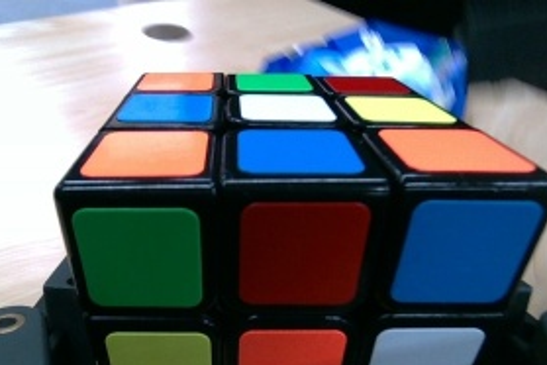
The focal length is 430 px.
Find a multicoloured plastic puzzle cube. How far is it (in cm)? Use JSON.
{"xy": [300, 220], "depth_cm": 5.5}
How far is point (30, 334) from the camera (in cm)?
7.1
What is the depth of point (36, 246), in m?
0.214
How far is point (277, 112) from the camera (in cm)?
7.5
